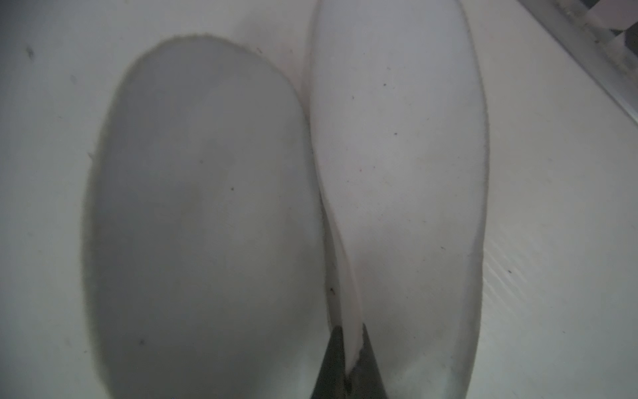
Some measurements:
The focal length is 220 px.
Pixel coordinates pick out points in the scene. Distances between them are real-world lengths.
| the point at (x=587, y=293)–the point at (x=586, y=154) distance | 6.4cm |
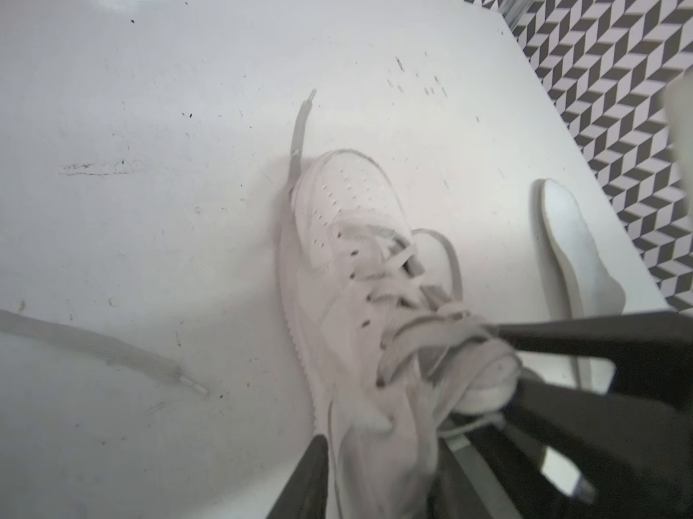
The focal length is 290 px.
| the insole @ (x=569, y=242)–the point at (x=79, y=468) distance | 45.2cm |
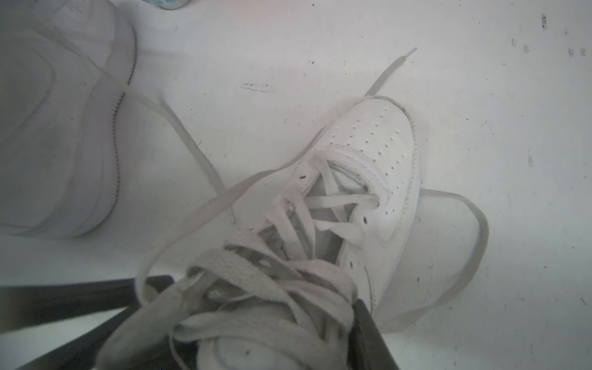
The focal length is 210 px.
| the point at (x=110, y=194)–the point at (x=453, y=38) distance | 39.6cm |
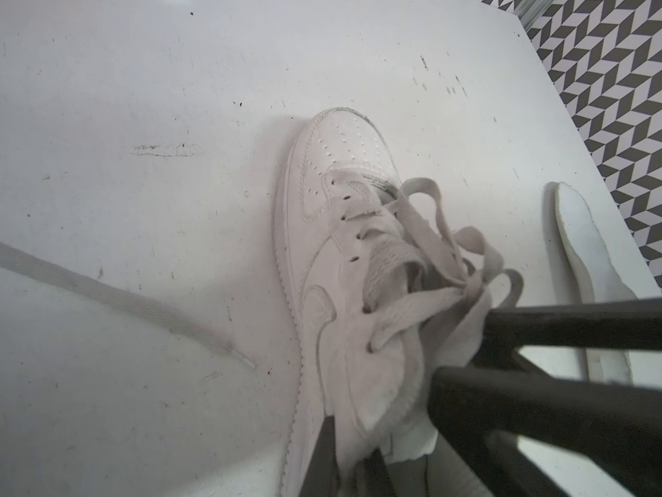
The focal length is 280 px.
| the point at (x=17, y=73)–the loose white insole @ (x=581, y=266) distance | 50.8cm |
